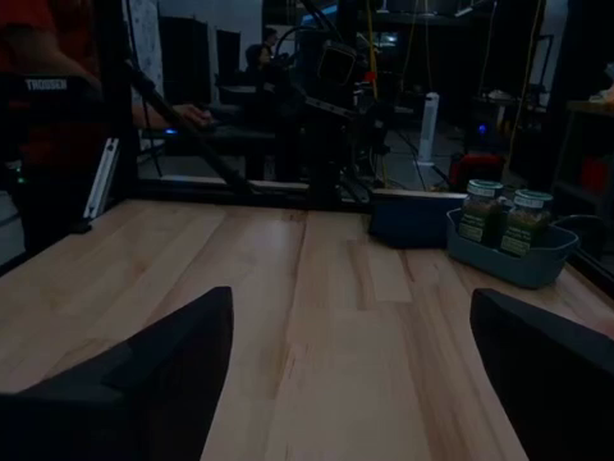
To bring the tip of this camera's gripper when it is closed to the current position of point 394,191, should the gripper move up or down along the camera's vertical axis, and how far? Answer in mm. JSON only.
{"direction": "up", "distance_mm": 96}

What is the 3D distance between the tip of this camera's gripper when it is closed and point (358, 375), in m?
0.262

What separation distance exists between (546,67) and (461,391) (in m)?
3.854

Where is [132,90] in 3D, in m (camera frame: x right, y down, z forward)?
(-0.305, -0.245, 0.737)

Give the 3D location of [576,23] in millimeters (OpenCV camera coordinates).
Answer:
(1956, -1500, 2942)

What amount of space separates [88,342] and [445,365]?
0.320 metres

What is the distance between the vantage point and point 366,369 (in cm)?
35.5

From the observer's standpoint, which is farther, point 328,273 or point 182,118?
point 182,118

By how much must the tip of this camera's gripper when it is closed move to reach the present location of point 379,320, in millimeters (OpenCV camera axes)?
(60, 73, 316)

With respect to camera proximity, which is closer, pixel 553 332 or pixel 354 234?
pixel 553 332

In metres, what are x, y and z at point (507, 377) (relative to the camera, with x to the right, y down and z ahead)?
(0.044, 0.032, 0.089)

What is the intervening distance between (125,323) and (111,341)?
0.028m

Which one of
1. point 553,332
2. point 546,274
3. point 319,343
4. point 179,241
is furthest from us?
point 179,241

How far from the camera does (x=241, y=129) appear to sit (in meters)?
1.248

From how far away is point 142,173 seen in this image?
2.919 ft

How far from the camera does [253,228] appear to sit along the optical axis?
647mm

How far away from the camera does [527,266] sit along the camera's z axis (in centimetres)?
49.9

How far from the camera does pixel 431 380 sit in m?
0.344

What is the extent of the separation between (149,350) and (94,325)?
0.380m

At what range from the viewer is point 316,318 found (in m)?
0.426

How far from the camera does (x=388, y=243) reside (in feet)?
2.006

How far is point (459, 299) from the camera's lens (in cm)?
47.2

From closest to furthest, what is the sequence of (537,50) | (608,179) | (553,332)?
(553,332)
(608,179)
(537,50)

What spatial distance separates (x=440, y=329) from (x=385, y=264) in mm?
148

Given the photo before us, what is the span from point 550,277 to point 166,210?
22.90 inches

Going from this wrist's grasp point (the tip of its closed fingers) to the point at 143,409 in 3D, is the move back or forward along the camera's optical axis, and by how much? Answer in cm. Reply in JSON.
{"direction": "back", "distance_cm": 4.6}
